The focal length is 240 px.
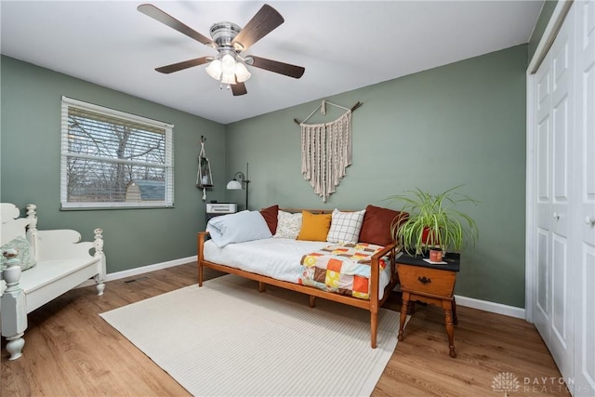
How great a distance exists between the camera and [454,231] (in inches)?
86.8

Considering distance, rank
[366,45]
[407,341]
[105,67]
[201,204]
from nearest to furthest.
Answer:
[407,341] < [366,45] < [105,67] < [201,204]

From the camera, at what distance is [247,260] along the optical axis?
246 centimetres

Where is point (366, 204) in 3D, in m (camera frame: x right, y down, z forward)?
(0.87, 0.07, 3.03)

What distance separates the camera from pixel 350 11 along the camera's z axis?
1.80 m

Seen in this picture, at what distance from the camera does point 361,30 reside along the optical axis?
2.00m

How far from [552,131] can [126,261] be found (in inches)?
178

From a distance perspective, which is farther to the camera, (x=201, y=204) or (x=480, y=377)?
(x=201, y=204)

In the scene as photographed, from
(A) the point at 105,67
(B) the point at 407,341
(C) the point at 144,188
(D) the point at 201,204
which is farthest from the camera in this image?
(D) the point at 201,204

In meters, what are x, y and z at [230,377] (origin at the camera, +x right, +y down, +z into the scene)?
(-0.40, 1.06, 1.43)

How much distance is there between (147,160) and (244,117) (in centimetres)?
168

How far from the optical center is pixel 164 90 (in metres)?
3.14

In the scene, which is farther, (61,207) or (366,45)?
(61,207)

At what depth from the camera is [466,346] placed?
174cm

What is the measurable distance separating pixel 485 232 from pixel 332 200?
1.69 meters

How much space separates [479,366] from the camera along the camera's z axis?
1.53 meters

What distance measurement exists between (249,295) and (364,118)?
2514 mm

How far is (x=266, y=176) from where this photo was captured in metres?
3.99

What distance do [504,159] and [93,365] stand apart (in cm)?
357

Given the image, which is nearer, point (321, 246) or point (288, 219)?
point (321, 246)

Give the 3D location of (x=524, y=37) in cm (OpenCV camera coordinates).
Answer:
(196, -139, 208)

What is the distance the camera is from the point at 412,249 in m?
2.13

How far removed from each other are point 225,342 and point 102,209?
247 centimetres
